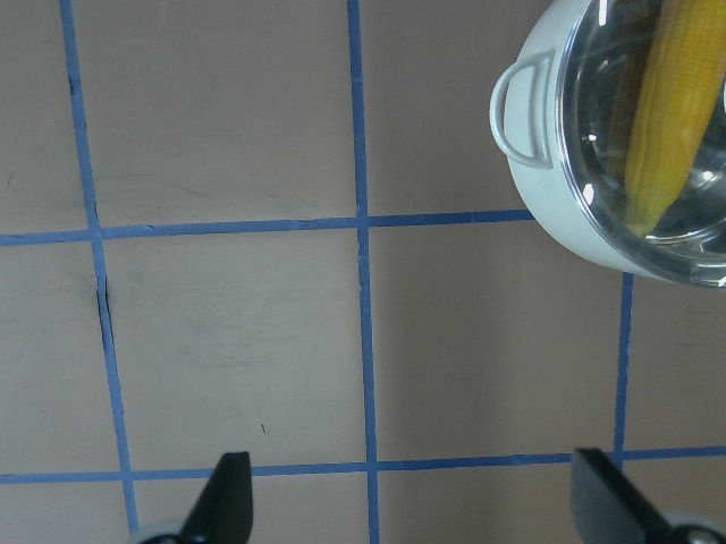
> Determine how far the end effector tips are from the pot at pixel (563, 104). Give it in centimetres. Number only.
25.4
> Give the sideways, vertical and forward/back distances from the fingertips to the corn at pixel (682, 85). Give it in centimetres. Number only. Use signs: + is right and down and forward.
(+20.6, -16.6, +21.7)
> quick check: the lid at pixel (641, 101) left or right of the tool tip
right
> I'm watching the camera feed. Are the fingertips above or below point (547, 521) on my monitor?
above
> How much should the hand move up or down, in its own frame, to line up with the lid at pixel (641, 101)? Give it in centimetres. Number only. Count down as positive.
-15.9
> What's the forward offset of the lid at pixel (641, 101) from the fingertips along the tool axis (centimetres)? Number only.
23.9
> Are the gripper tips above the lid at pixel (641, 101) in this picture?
no
